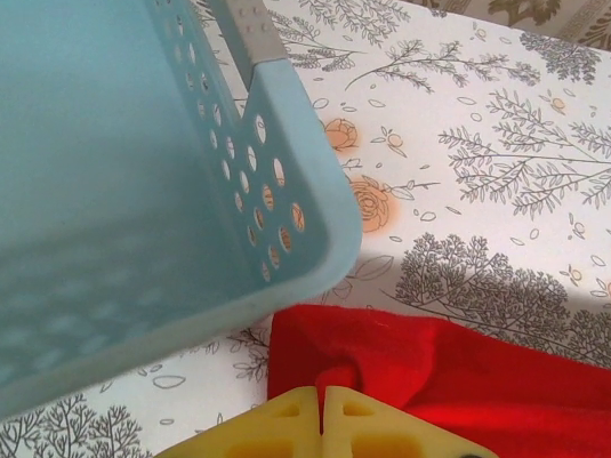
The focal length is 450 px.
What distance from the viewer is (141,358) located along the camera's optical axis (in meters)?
0.089

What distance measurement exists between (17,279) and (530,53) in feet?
0.999

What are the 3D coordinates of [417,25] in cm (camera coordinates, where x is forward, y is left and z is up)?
(26.8, -6.7, 12.1)

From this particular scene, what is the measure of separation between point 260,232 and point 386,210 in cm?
7.9

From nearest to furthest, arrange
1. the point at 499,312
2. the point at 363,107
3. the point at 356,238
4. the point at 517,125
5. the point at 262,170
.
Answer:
the point at 356,238, the point at 262,170, the point at 499,312, the point at 363,107, the point at 517,125

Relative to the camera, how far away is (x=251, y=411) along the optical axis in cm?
7.9

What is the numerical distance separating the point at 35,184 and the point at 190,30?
0.086 meters

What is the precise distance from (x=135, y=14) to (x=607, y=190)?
269mm

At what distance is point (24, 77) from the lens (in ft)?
0.640

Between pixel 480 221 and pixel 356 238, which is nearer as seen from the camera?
pixel 356 238

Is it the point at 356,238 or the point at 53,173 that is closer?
the point at 356,238

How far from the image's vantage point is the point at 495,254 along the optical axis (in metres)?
0.217

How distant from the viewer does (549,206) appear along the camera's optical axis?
23.7 cm

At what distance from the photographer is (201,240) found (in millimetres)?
185

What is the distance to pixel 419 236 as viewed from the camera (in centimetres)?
21.2

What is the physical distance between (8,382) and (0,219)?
61 mm

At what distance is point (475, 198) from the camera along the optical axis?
0.228 meters

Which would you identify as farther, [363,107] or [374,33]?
[374,33]

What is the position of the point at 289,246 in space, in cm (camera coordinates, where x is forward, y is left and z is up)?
(13.6, 0.5, -0.5)

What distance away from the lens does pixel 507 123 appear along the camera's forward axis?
25.3 centimetres

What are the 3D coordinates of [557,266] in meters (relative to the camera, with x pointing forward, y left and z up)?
(0.223, -0.129, -0.019)

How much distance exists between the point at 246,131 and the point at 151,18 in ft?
0.376

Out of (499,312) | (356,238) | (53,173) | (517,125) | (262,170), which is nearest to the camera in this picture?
(356,238)
